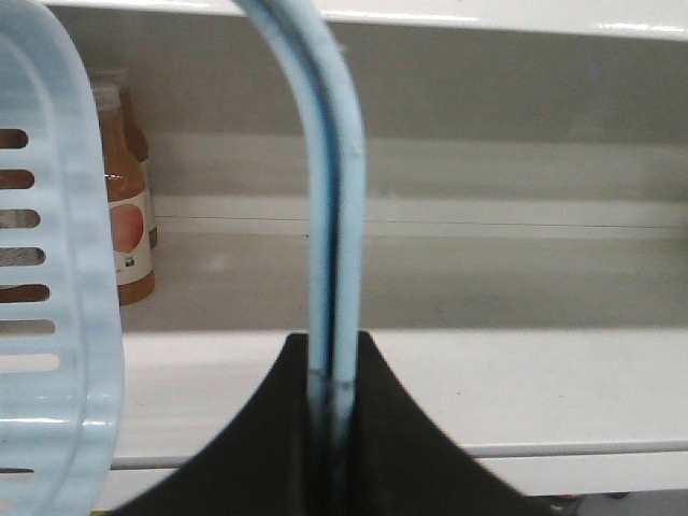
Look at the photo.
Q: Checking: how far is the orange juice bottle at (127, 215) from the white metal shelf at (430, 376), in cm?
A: about 32.5 centimeters
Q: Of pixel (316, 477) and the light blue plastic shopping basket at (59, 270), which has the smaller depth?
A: pixel (316, 477)
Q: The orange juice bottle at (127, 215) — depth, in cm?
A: about 52.2 centimeters
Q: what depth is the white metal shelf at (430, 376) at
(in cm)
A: about 43.8 centimeters
